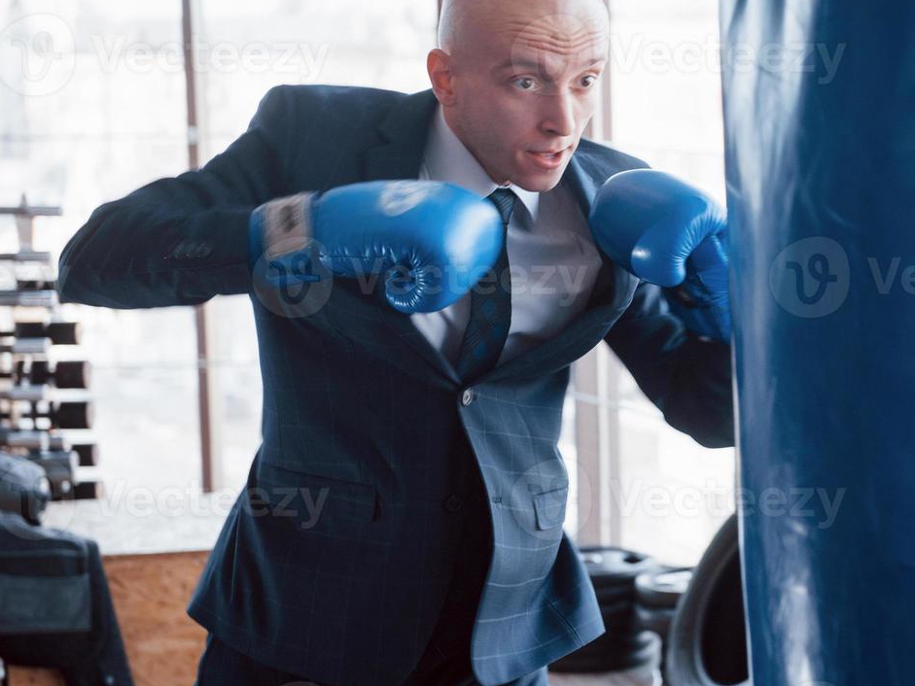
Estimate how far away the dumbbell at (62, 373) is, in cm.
441.0
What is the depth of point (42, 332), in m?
4.418
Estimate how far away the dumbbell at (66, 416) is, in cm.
446.1
